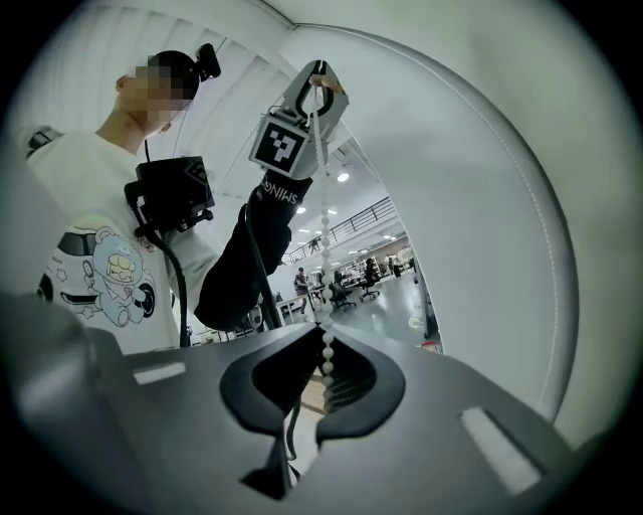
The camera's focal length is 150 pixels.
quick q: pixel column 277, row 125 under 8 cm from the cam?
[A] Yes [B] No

[B] No

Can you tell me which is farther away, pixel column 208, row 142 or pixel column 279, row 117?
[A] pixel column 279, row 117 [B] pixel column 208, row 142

[B] pixel column 208, row 142

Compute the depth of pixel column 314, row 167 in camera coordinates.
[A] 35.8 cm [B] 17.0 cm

[B] 17.0 cm

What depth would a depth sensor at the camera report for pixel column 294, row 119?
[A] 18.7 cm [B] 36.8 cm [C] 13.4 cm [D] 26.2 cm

[C] 13.4 cm

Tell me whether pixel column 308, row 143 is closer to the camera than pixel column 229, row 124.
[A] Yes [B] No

[A] Yes

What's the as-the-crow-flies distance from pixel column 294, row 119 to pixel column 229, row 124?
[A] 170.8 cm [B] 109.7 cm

[A] 170.8 cm

